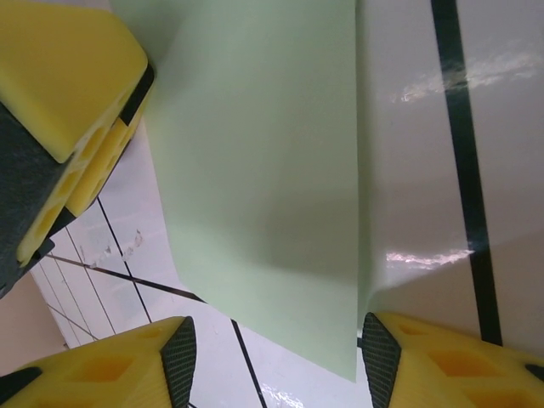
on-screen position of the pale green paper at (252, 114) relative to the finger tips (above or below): above
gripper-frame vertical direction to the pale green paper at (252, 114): up
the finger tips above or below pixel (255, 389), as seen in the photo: above
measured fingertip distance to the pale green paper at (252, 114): 62 millimetres
